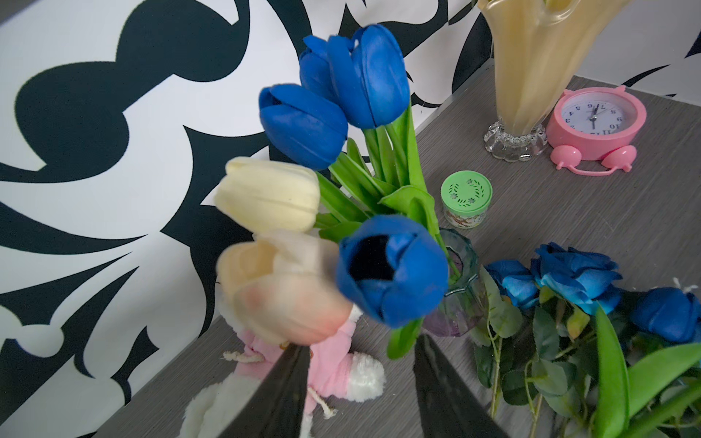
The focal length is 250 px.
Measured from the camera, the plush toy @ column 333, row 375 is 0.283 m away.
Measured from the camera, the spot at column 503, row 130 is 0.401 m away.
Measured from the camera, the spot at column 110, row 40 is 0.212 m away.
Measured from the camera, the spot at column 164, row 238 is 0.323 m away.
Measured from the camera, the spot at column 221, row 158 is 0.318 m away.
